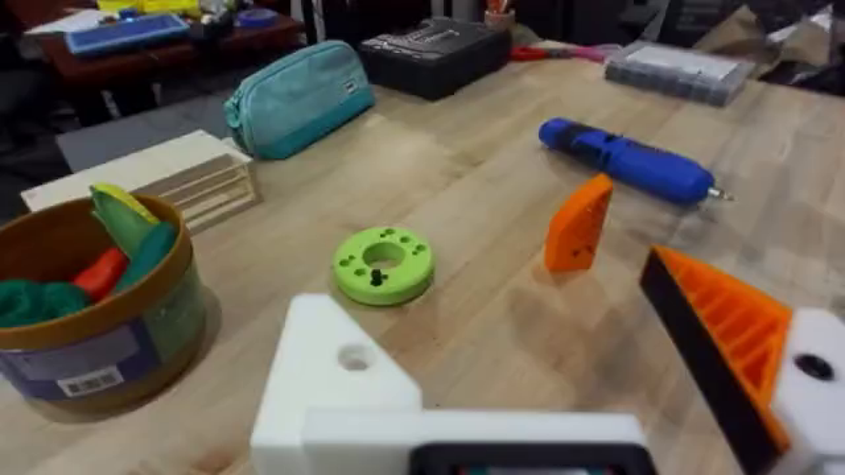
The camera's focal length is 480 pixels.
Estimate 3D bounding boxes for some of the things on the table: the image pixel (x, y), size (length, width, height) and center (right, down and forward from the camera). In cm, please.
green round disc: [386, 265], [8.4, 8.2, 2.5], [-3.4, 2.6, 42.1] cm

